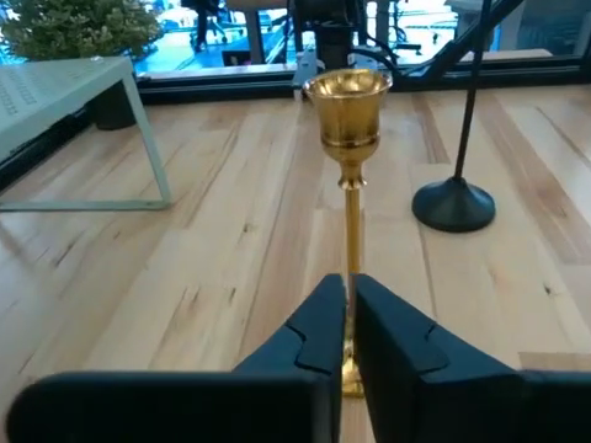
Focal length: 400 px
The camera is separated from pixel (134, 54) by 52.0 cm.
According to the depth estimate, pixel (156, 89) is 66.8 cm from the camera.
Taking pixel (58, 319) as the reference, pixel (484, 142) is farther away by 15.0 cm.
